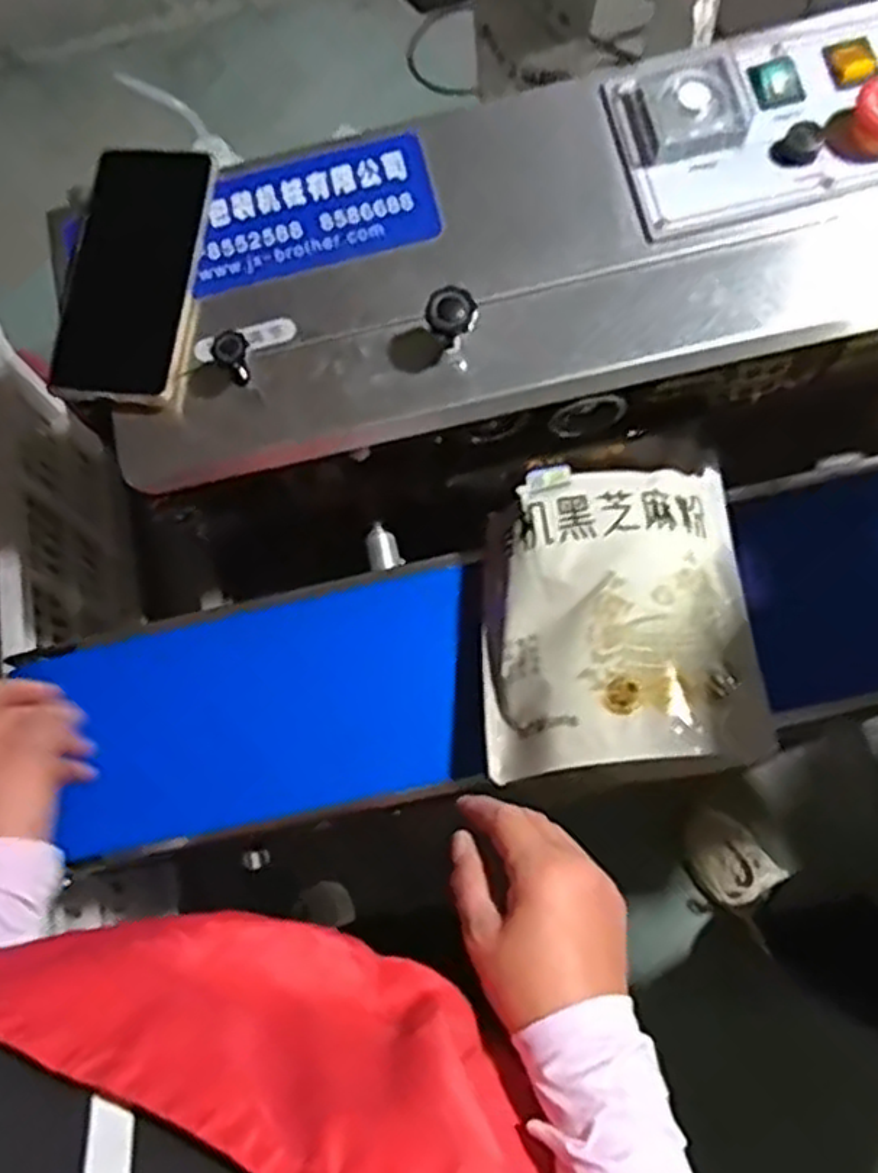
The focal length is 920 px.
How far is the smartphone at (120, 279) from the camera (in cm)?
53.4
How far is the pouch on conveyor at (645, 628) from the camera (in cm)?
53.0
